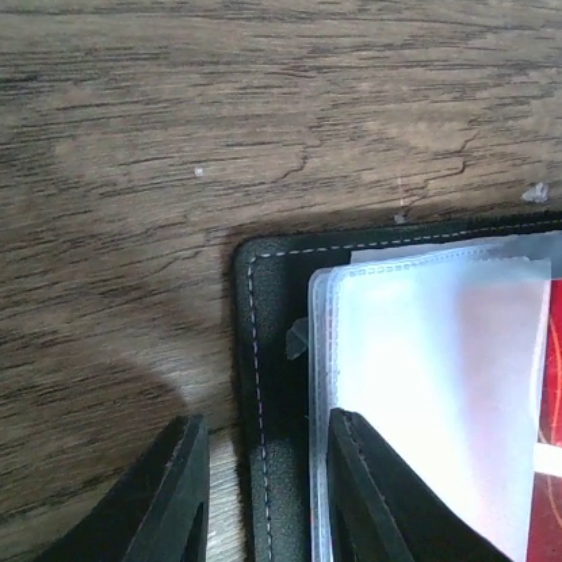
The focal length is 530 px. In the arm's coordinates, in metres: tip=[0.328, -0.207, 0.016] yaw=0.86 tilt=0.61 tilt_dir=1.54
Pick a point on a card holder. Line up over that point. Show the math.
Card holder: pixel (274, 267)
Spot straight below the gripper: (253, 433)
Offset right in the image ≈ 0.005 m
Offset up in the image ≈ 0.031 m
Image right, in the arm's axes = (cos(yaw), sin(yaw)) = (cos(0.86), sin(0.86)) = (0.652, 0.758)
Image up, in the arm's axes = (-sin(yaw), cos(yaw)) = (-0.758, 0.652)
Move = offset right × image right + offset up × image up = 0.005 × (0.652, 0.758) + 0.031 × (-0.758, 0.652) = (-0.020, 0.024) m
Goal = tip + move = (0.328, -0.207) + (-0.020, 0.024) = (0.308, -0.183) m
Distance to move = √((-0.020)² + 0.024²) = 0.031 m
Already lined up (within 0.02 m)? 0.031 ≥ 0.02, so no
